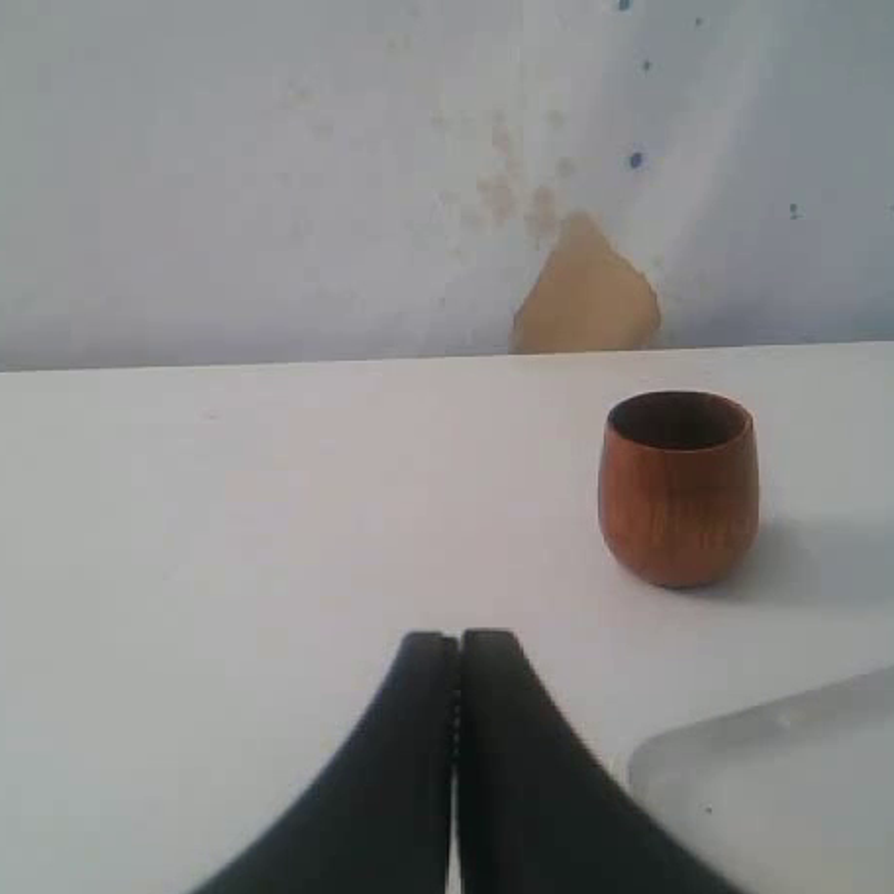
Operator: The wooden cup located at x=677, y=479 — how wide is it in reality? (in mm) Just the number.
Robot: 69
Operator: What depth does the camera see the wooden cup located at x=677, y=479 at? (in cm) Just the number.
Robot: 41.2
